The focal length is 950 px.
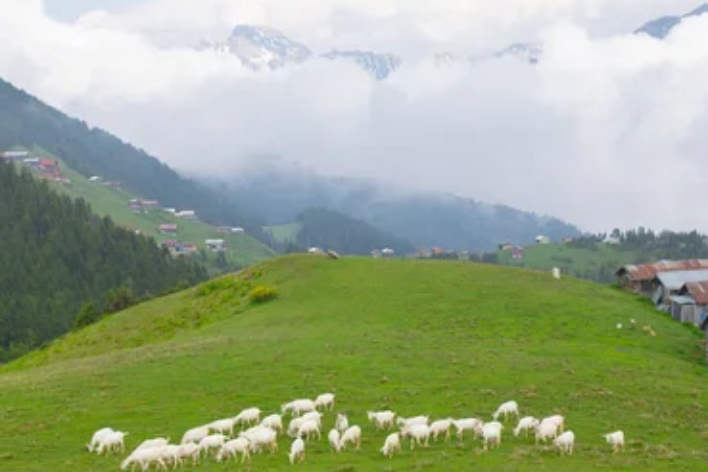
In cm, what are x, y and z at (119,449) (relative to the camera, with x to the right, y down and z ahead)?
(-943, 862, 3801)

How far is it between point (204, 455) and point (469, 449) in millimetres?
10330

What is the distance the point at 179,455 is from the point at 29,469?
5.53 metres

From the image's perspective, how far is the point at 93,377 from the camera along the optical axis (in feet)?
175

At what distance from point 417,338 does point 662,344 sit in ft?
63.0

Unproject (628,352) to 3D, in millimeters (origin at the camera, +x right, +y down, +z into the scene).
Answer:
(18032, 7647, 63448)

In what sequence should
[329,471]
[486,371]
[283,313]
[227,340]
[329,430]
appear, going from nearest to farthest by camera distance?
[329,471] < [329,430] < [486,371] < [227,340] < [283,313]

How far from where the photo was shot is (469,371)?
5184 cm

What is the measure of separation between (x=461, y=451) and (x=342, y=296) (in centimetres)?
4337

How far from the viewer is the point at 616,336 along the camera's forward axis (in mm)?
68532

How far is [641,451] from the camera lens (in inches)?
1476

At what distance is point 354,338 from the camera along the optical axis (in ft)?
205

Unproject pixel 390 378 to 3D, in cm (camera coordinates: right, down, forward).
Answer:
(190, 752, 5016)

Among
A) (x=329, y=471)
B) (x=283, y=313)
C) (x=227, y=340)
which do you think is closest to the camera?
(x=329, y=471)

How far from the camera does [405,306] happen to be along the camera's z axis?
246ft

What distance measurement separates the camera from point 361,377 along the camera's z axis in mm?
50599

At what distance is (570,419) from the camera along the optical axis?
42.8 metres

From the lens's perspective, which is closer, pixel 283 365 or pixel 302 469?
pixel 302 469

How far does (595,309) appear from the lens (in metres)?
76.1

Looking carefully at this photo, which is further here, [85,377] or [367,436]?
[85,377]

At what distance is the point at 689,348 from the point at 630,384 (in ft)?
76.6

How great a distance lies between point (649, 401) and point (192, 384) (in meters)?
22.9
